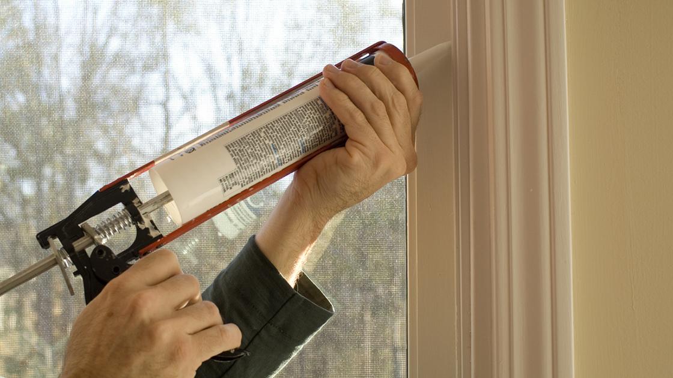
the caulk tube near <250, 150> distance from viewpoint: 67.4 centimeters
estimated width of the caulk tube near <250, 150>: 5.7 centimeters
